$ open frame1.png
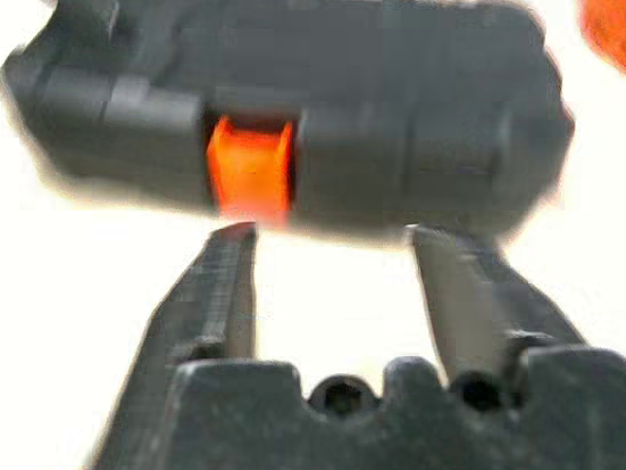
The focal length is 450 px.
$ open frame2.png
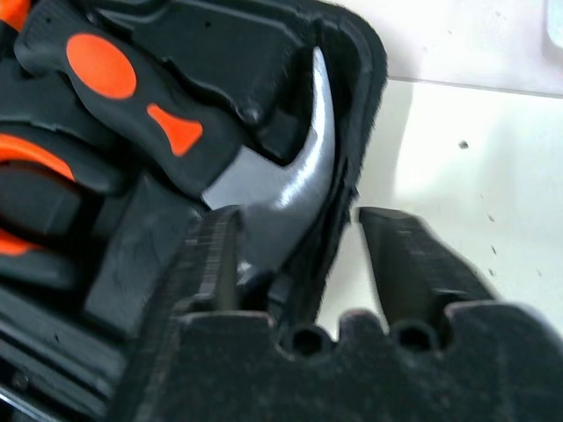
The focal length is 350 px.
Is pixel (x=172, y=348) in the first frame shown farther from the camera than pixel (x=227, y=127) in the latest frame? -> no
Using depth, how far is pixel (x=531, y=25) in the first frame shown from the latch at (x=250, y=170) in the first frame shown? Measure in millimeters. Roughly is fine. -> approximately 135 mm
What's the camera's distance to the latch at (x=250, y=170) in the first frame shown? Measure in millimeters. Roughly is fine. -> approximately 153 mm
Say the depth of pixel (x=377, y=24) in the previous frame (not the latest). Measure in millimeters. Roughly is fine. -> approximately 178 mm
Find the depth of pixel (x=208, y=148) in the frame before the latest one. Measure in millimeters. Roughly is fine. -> approximately 153 mm
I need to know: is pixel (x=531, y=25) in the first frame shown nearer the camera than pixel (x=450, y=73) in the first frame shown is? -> no
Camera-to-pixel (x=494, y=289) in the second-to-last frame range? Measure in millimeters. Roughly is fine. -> approximately 71 mm
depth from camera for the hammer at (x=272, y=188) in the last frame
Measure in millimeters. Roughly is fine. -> approximately 119 mm
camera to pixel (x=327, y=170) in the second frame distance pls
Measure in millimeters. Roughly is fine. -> approximately 114 mm
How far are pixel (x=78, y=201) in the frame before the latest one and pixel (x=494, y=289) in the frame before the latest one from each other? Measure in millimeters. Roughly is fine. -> approximately 177 mm
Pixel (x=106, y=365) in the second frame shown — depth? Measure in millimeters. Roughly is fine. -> approximately 109 mm
